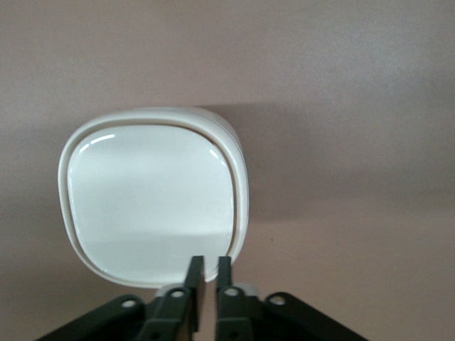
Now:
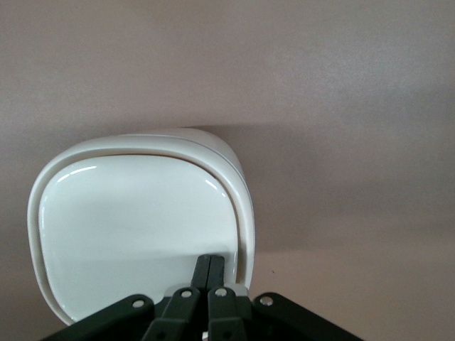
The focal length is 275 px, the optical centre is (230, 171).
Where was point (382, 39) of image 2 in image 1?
[369, 20]
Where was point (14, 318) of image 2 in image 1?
[42, 282]
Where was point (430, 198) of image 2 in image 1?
[416, 169]
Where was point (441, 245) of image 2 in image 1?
[426, 213]
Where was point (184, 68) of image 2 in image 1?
[187, 52]
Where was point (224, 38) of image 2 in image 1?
[222, 23]
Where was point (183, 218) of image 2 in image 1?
[186, 176]
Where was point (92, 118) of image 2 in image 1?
[105, 100]
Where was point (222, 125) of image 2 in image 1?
[222, 104]
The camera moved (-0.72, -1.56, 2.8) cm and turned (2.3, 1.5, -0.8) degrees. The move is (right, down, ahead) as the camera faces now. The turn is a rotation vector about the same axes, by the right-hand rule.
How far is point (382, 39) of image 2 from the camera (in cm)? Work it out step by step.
Match in image 1: (369, 20)
Lens distortion: small
Corrected for the turn = (369, 20) rotated by (-2.3, -1.5, 0.8) degrees = (359, 38)
Disparity in x = 359 - 382 = -23 px
Pixels from centre = 359 - 230 = 129 px
Depth = (focal length × move right - pixels from centre × move ahead) / disparity = (275 × (-0.72) - 129 × 2.8) / (-23) = (-198 - 361.2) / (-23) = -559.2 / (-23) = 24.3 cm
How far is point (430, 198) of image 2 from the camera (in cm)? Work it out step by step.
Match in image 1: (416, 169)
Lens distortion: small
Corrected for the turn = (416, 169) rotated by (-2.3, -1.5, 0.8) degrees = (406, 182)
Disparity in x = 406 - 430 = -24 px
Pixels from centre = 406 - 230 = 176 px
Depth = (focal length × move right - pixels from centre × move ahead) / disparity = (275 × (-0.72) - 176 × 2.8) / (-24) = (-198 - 492.8) / (-24) = -690.8 / (-24) = 28.8 cm
